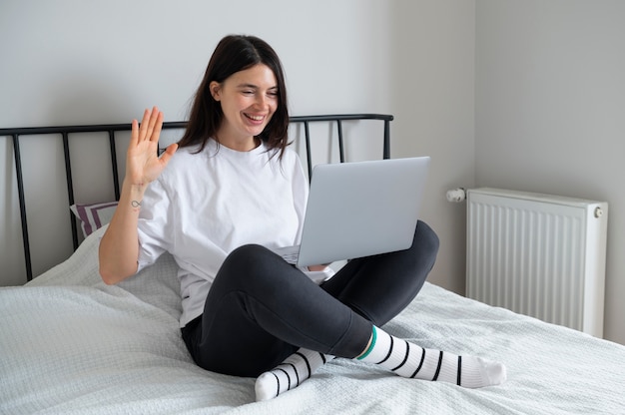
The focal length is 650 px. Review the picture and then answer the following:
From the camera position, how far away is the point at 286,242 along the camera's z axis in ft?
4.87

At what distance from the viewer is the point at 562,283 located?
2.00 metres

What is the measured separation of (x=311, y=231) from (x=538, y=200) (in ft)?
3.72

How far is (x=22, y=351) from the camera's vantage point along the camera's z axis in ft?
4.16

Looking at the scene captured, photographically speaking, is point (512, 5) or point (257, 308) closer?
point (257, 308)

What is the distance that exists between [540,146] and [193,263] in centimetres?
130

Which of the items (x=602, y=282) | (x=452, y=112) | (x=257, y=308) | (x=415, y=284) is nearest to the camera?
(x=257, y=308)

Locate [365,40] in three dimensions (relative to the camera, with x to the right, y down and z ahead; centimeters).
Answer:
(18, -56, 215)

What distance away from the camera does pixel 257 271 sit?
112cm

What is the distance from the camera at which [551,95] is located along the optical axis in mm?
2102

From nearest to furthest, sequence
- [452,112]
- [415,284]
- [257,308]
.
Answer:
[257,308] < [415,284] < [452,112]

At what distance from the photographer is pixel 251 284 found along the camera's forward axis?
112cm

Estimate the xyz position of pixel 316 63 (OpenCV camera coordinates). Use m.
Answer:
(0.01, -0.46, 2.06)

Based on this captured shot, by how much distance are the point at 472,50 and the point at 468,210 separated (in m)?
0.59

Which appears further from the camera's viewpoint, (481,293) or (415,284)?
(481,293)

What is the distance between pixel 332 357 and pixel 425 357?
0.21m

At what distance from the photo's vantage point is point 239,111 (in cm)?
148

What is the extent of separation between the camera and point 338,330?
1136mm

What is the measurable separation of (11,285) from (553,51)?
1759mm

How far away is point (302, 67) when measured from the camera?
80.2 inches

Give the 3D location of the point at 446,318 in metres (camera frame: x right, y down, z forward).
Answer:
(0.33, 0.27, 1.59)

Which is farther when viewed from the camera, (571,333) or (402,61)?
(402,61)

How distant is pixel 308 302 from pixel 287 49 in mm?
1103
